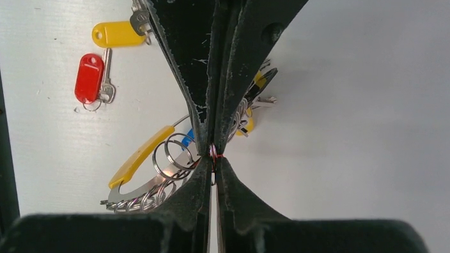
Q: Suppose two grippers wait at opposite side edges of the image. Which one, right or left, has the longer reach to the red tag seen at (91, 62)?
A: right
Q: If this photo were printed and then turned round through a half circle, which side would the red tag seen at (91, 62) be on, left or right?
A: right
